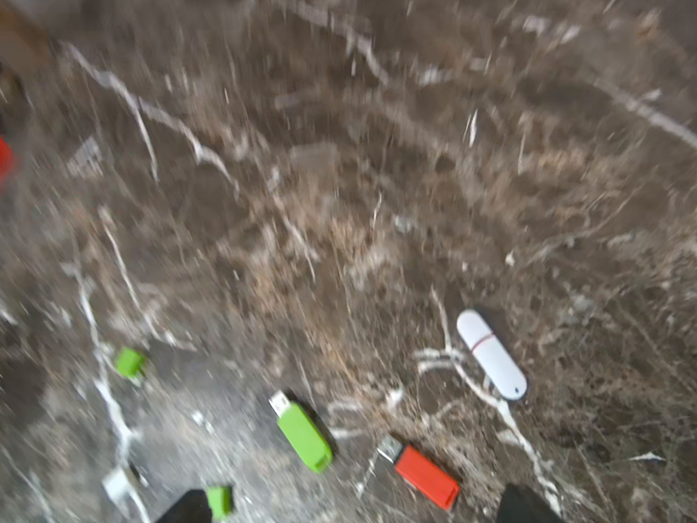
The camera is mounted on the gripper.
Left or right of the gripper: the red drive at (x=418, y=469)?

Right, no doubt.

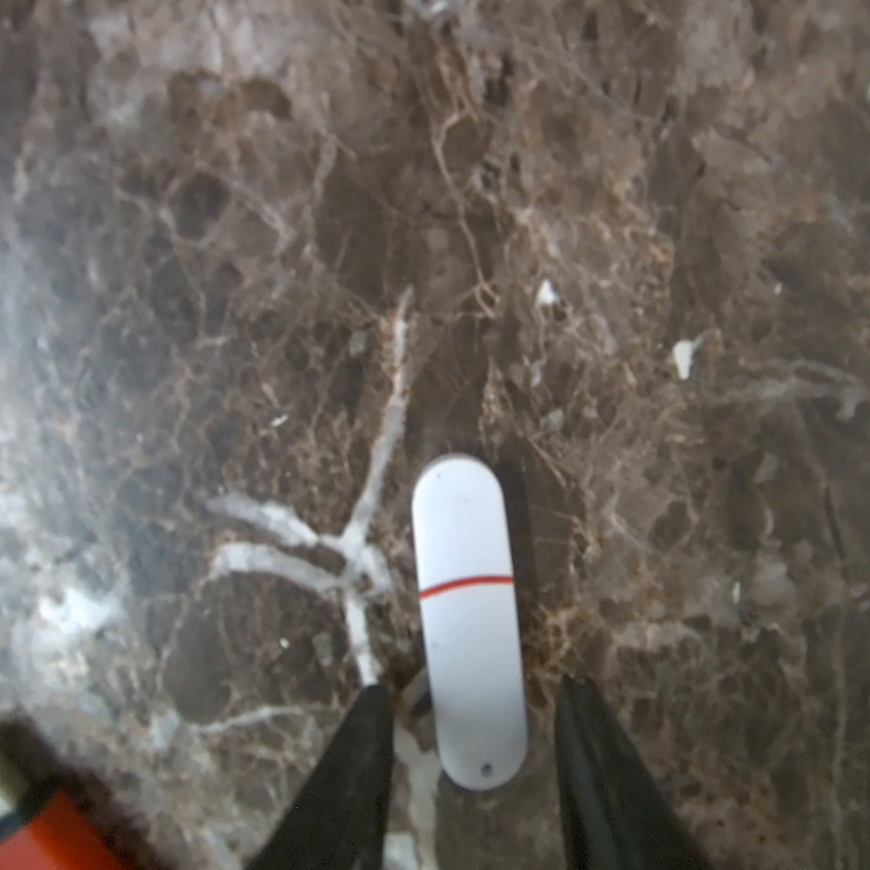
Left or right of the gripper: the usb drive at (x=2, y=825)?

Left, no doubt.

